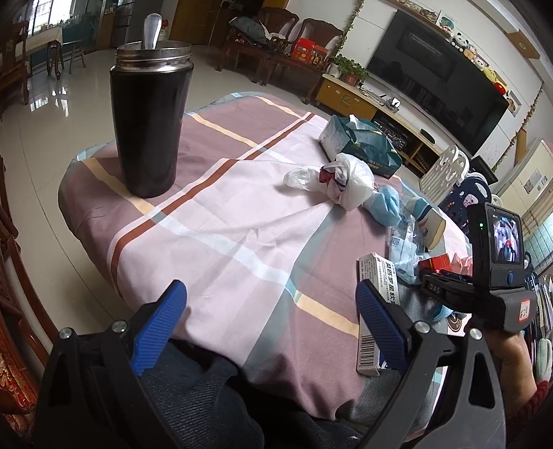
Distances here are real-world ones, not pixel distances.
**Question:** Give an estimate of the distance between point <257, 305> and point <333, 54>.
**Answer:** Close to 2.781 meters.

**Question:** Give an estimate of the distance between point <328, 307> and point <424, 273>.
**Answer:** Close to 0.158 meters.

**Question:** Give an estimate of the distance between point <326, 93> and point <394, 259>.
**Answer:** Close to 2.207 meters.

